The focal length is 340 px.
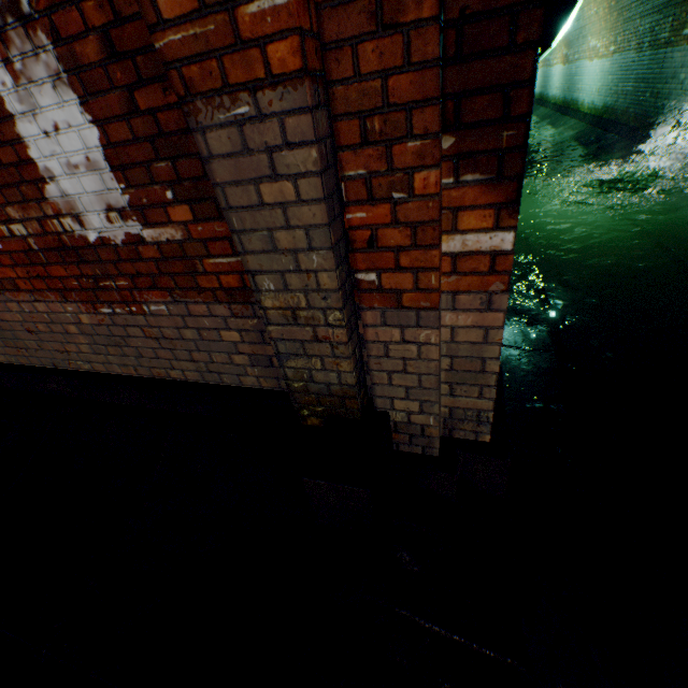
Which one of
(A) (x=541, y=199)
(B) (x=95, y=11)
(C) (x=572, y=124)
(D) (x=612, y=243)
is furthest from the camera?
(C) (x=572, y=124)

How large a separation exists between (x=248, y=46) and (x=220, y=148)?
0.33 meters

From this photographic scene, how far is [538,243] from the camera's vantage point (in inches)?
226

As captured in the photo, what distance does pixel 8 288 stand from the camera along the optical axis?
250 cm

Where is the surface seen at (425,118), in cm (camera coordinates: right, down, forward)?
(26, -72, 111)

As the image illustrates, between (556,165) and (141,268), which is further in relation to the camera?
(556,165)

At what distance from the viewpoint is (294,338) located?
1.71 m

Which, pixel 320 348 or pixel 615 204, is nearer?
pixel 320 348

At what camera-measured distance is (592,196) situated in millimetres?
7281

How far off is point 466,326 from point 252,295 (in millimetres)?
1127

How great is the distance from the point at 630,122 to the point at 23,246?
1332cm

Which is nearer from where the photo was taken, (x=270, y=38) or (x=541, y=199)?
(x=270, y=38)

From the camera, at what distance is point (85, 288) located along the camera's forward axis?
2248mm

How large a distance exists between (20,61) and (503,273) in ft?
7.45

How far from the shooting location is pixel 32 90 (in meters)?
1.55

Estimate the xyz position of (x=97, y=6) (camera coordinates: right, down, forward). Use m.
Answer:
(-0.92, -1.25, 1.28)

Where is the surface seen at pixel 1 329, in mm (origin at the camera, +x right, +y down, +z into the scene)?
(-2860, -121, 2873)

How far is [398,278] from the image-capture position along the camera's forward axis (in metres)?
1.46

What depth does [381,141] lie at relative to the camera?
1.18 metres

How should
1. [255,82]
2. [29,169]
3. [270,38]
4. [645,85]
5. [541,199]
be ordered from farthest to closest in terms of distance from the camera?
1. [645,85]
2. [541,199]
3. [29,169]
4. [255,82]
5. [270,38]

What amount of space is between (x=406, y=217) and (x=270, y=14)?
72 centimetres

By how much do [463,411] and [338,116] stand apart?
1599 millimetres

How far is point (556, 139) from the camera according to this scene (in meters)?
12.7
